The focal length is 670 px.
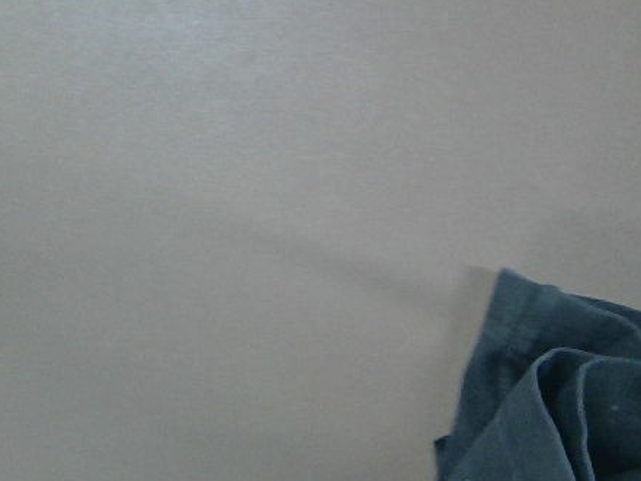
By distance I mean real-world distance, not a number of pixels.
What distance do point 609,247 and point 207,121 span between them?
0.151m

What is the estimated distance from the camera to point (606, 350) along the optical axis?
0.218m

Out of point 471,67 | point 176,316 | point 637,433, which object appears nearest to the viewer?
point 637,433

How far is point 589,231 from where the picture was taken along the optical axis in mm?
227

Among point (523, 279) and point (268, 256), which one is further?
point (268, 256)

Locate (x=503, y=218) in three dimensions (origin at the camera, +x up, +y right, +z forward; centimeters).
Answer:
(0.8, 6.4, 23.2)

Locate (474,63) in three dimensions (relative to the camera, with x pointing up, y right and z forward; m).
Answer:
(0.062, 0.054, 0.234)

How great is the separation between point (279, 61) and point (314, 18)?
20 millimetres

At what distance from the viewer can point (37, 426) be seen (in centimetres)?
26.8

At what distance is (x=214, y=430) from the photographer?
254mm

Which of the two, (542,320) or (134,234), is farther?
(134,234)

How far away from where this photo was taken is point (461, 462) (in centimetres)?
21.7

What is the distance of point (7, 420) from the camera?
0.889ft

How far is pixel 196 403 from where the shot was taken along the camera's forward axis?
0.836ft

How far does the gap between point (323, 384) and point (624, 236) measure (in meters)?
0.117

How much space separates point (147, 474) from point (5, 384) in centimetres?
6.8

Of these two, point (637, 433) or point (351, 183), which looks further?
point (351, 183)

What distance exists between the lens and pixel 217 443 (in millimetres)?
253

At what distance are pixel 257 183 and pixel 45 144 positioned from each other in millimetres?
87

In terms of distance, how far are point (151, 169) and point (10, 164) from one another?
59 mm

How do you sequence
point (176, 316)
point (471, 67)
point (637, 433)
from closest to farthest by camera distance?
1. point (637, 433)
2. point (471, 67)
3. point (176, 316)

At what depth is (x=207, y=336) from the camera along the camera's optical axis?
25.4cm

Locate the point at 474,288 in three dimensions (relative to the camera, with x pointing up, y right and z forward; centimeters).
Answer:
(-1.7, 5.4, 23.4)
